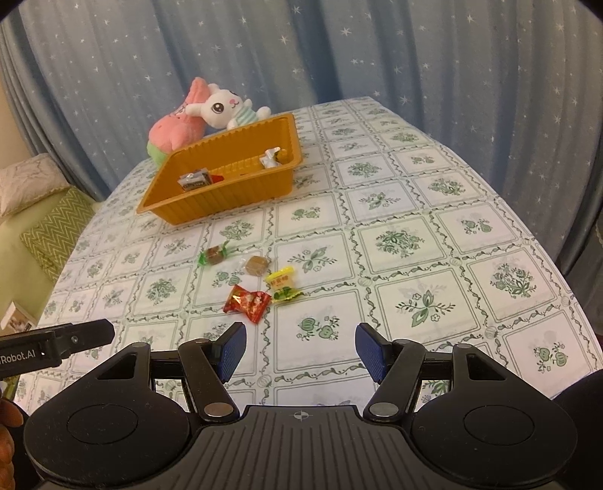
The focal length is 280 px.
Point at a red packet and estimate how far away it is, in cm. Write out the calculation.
Pixel: (247, 302)
Opposite edges: (228, 296), (266, 310)
Size in pixels = sqrt((266 - 228)**2 + (310 - 296)**2) = 40 px
Actual size ~ 4.2 cm
Depth = focal length * actual size / size in pixels = 280 * 4.2 / 40 = 29.4 cm
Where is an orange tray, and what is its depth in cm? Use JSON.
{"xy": [222, 204], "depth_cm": 42.1}
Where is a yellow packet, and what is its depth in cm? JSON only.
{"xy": [285, 285], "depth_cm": 28.5}
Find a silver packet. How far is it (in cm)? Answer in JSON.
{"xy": [272, 157], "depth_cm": 46.6}
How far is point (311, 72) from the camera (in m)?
0.70
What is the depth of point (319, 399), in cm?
20.6
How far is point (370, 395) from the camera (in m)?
0.20
